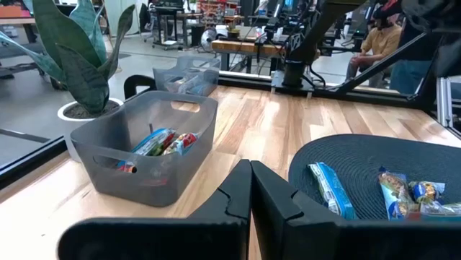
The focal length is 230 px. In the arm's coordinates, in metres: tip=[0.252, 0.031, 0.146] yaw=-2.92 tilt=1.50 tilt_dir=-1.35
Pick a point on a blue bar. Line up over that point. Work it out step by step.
Blue bar: pixel (331, 189)
Spot straight below the gripper: below the picture
Offset right in the picture ≈ 0.124 m
Offset up in the picture ≈ 0.153 m
Picture right, in the arm's axes = (cos(yaw), sin(yaw)) = (cos(-2.92), sin(-2.92)) = (-0.976, -0.220)
Picture up, in the arm's axes = (-sin(yaw), cos(yaw)) = (0.220, -0.976)
Move = offset right × picture right + offset up × picture up = 0.124 × (-0.976, -0.220) + 0.153 × (0.220, -0.976) = (-0.087, -0.177) m
New position = tip + move = (0.252, 0.031) + (-0.087, -0.177) = (0.165, -0.146) m
Length of the move = √((-0.087)² + (-0.177)²) = 0.197 m
Lined up to begin with (within 0.02 m)? 0.197 ≥ 0.02, so no
